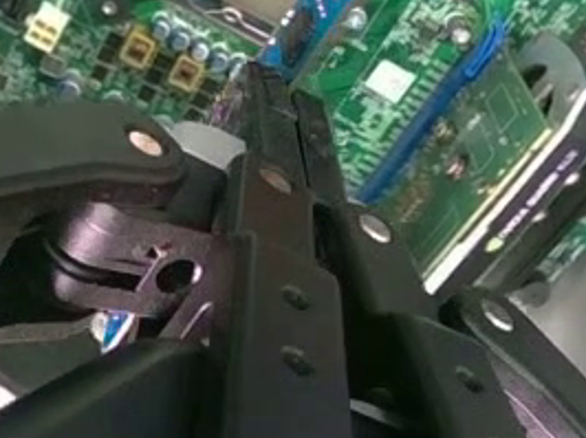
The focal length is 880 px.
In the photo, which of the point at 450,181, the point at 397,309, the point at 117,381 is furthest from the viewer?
the point at 450,181

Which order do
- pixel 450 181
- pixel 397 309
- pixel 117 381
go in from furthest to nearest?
pixel 450 181, pixel 397 309, pixel 117 381

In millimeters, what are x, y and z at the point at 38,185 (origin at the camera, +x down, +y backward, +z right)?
(-4, -97, -29)

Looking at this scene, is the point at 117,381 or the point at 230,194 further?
the point at 230,194

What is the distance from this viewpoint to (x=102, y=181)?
10.6 cm

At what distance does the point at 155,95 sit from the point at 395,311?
0.207m

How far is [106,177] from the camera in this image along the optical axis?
0.106 meters

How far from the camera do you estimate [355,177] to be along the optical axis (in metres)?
0.321

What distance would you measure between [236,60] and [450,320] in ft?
0.610

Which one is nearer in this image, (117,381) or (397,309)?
(117,381)

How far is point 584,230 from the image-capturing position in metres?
0.331

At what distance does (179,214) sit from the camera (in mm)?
120

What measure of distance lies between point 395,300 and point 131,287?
0.035 m

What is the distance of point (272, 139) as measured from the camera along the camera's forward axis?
144mm

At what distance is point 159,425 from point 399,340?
3.5 centimetres

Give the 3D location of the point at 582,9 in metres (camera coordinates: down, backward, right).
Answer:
(-0.067, -0.286, 0.092)

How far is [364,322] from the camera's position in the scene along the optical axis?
11.3cm

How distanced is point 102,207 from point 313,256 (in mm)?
28

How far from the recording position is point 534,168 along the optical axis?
0.237 metres

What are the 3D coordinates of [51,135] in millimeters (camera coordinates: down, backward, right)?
(-10, -105, -30)

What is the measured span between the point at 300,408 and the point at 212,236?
4.0cm

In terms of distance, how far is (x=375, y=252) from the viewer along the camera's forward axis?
0.419ft

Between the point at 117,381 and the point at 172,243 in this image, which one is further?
the point at 172,243
